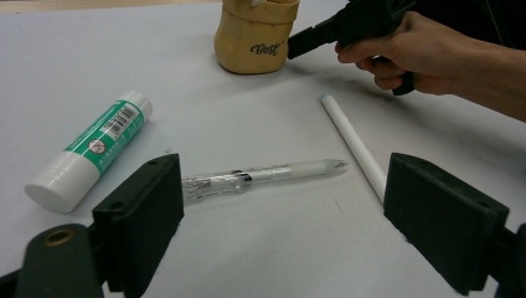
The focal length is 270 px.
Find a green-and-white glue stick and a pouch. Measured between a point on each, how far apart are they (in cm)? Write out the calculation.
Green-and-white glue stick: at (89, 149), depth ~ 16.1 cm
Pouch: at (253, 37), depth ~ 26.7 cm
Difference in the image plane ~ 14.6 cm
Depth difference = 26.7 - 16.1 = 10.6 cm
Total distance = sqrt(difference in the image plane**2 + depth difference**2) = sqrt(14.6**2 + 10.6**2) = 18.0 cm
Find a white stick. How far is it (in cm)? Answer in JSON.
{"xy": [352, 142], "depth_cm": 23.5}
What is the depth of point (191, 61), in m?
0.302
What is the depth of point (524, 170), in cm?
26.9
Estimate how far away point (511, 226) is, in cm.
21.0
